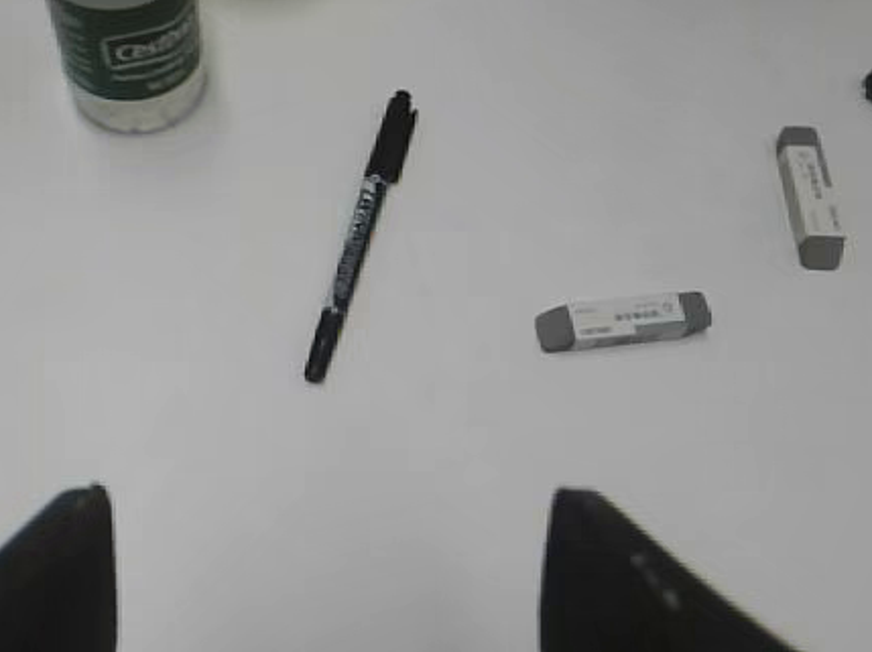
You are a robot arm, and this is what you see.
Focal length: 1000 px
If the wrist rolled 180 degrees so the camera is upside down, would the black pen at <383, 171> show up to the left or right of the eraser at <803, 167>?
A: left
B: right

B

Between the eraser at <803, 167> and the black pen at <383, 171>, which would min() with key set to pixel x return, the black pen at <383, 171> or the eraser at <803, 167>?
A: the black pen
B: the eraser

A

